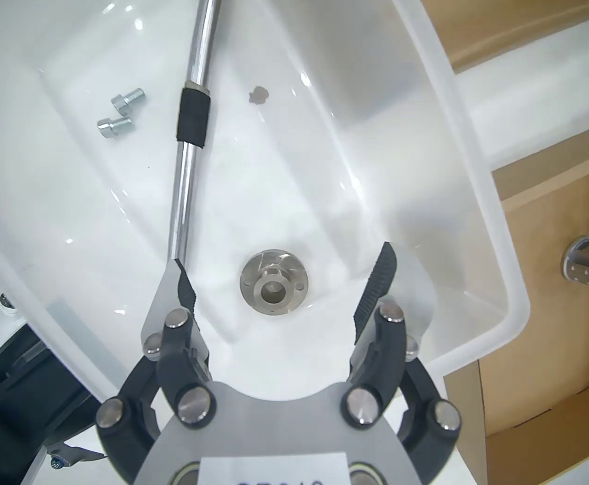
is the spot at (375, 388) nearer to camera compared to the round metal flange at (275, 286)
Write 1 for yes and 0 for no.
1
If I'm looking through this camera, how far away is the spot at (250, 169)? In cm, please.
About 17.2 cm from the camera.
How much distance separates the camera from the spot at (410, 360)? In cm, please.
Its depth is about 8.2 cm.
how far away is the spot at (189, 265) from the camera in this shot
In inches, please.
Its depth is about 7.5 in.
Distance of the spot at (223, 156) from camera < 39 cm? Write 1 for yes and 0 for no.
1
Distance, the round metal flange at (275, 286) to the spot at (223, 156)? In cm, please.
11.1 cm
